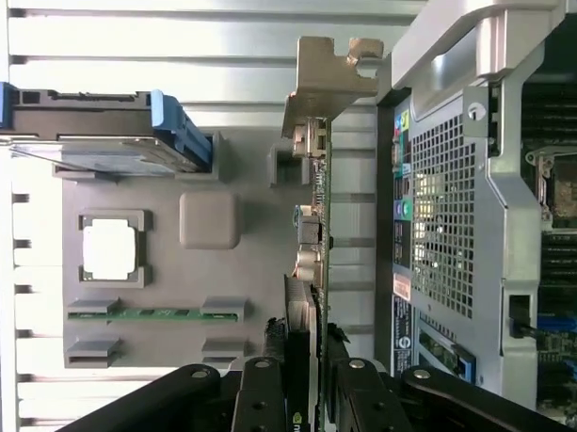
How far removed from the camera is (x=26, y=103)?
169mm

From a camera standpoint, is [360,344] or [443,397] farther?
[360,344]

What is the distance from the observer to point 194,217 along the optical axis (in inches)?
7.19

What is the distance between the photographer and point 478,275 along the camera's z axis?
7.33 inches

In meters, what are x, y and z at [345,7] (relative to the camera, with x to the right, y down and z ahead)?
(0.051, -0.184, 0.329)

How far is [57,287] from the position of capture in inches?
12.74

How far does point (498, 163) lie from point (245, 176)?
0.20 metres

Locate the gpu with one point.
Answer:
(312, 191)

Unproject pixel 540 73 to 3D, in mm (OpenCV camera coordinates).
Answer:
(210, -118, 308)

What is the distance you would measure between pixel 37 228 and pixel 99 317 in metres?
0.10

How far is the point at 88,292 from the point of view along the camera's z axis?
315 mm

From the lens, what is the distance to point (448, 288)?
0.719ft

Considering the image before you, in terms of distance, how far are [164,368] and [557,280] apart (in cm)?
35.5

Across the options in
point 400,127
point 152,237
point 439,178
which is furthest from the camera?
point 152,237

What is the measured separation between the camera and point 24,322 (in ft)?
1.06

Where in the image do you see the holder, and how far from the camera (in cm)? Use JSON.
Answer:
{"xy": [241, 277], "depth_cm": 32.5}

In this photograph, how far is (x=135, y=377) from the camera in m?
0.33

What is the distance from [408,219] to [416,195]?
0.03 m
